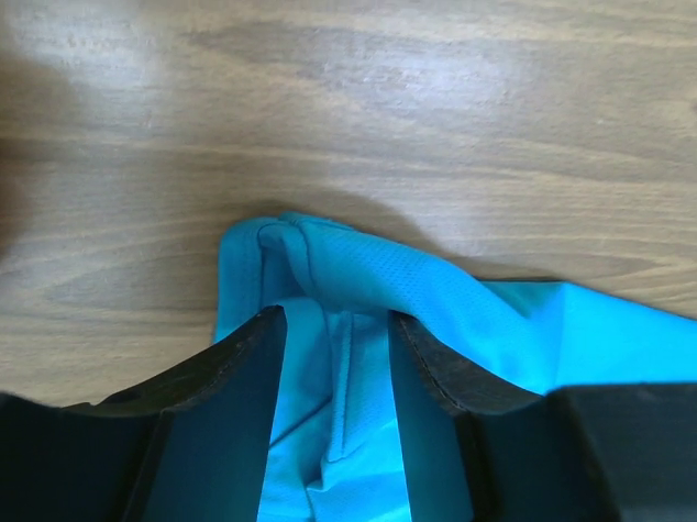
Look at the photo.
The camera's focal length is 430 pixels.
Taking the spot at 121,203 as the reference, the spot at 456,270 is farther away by 3.4 centimetres.
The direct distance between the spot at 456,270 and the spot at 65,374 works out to 14.2 centimetres.
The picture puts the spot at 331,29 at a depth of 12.3 centimetres.
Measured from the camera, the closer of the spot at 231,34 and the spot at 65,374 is the spot at 231,34.
